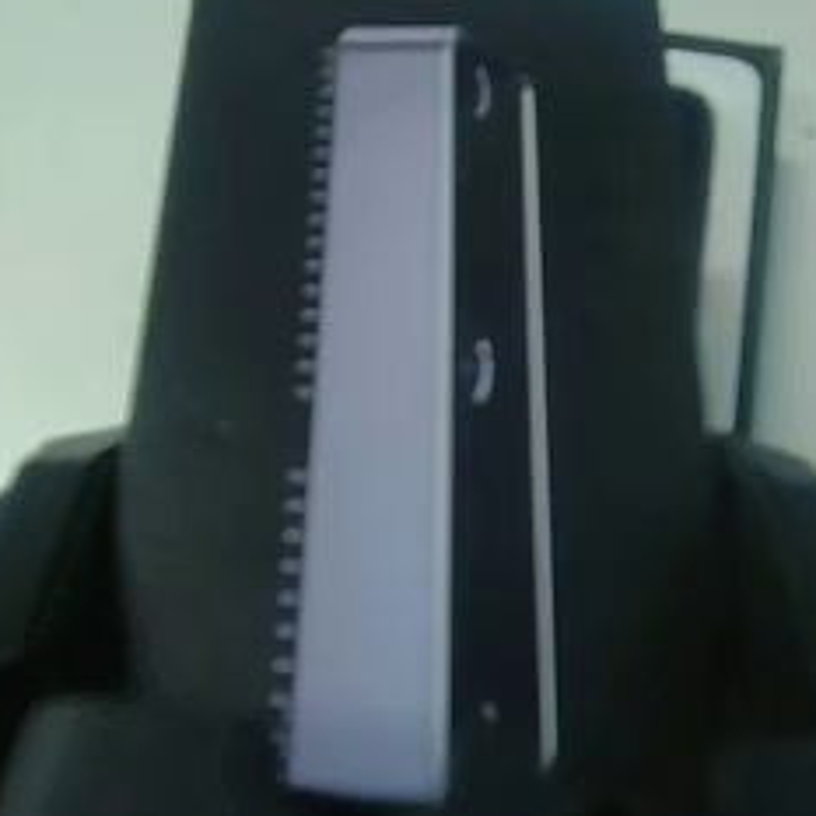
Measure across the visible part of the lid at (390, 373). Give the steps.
Real size ≈ 5.3 cm
Edge pixels: (142, 359), (698, 392)
Size in pixels = √((698 − 142)² + (392 − 359)²) = 557 px
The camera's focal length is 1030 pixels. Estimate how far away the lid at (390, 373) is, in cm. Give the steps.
Distance from the camera = focal length × real size / size in pixels = 1030 × 5.3 / 557 = 9.8 cm
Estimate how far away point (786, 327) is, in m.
0.18
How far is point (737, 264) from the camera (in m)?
0.17
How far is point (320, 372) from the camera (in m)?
0.10
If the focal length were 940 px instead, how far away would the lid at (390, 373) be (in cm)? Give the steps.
Distance from the camera = focal length × real size / size in pixels = 940 × 5.3 / 557 = 8.9 cm
